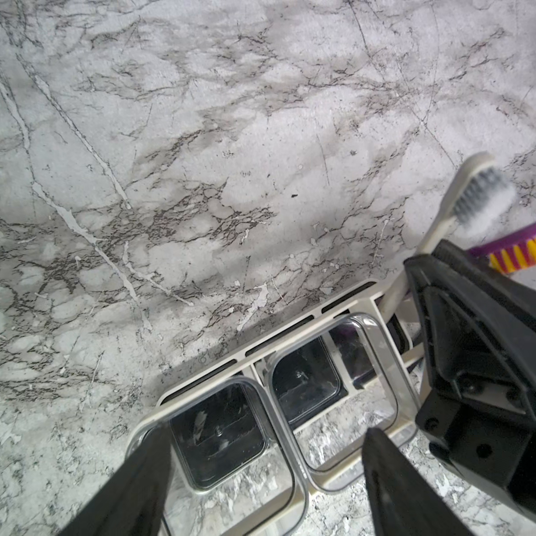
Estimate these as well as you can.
Prompt: The gripper needs to line up with the toothbrush handle seen at (441, 228); what side-to-side move does that take (inches)? Round it.
Response: right: 3

